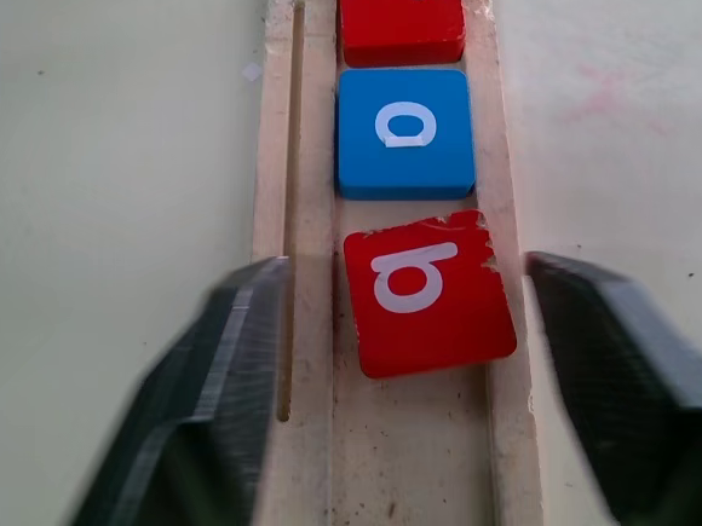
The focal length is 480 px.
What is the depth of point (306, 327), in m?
0.103
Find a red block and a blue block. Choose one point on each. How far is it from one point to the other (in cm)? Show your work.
Red block: pixel (426, 287), depth: about 9.8 cm
Blue block: pixel (406, 148), depth: about 10.9 cm
Offset across the image: about 3.1 cm
Depth offset = 10.9 - 9.8 = 1.1 cm
Straight-line distance = sqrt(offset across the image^2 + depth offset^2) = sqrt(3.1^2 + 1.1^2) = 3.3 cm
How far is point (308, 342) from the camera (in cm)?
10.2
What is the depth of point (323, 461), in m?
0.095
